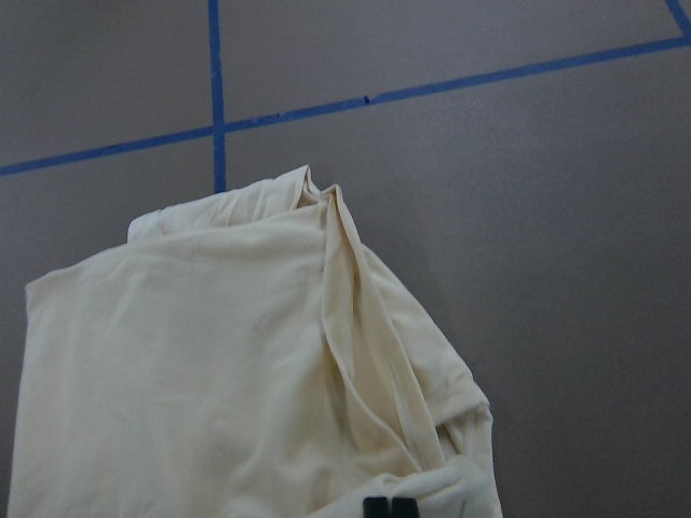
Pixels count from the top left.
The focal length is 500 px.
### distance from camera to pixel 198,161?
16.3 inches

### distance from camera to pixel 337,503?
10.1 inches

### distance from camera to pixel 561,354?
12.5 inches

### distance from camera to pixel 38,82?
18.7 inches

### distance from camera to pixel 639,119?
14.8 inches

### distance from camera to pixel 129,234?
14.6 inches

